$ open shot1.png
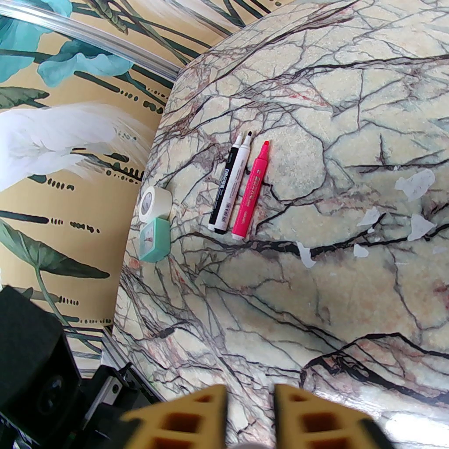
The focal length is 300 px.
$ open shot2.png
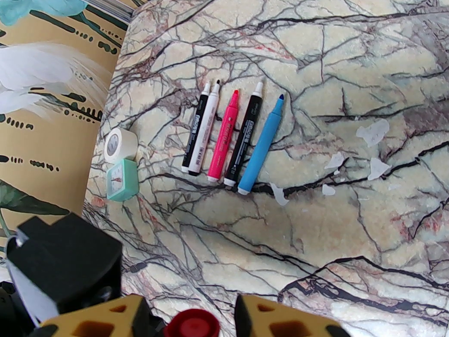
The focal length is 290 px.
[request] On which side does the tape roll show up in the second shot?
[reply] left
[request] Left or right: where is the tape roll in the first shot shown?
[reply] left
